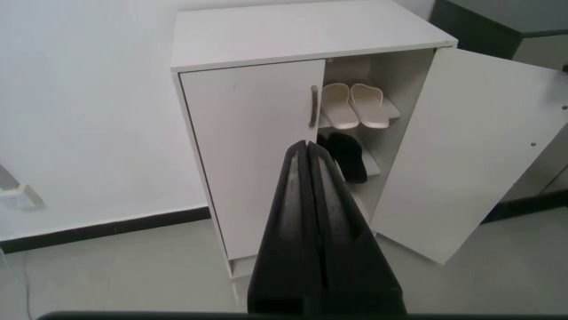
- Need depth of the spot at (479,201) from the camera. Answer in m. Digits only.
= 0.613
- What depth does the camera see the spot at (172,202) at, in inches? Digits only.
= 37.4
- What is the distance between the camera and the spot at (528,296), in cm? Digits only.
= 89.8
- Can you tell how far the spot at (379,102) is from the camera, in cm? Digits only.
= 65.4
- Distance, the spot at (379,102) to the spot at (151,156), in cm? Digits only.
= 61.1
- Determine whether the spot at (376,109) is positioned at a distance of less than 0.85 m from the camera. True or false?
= true
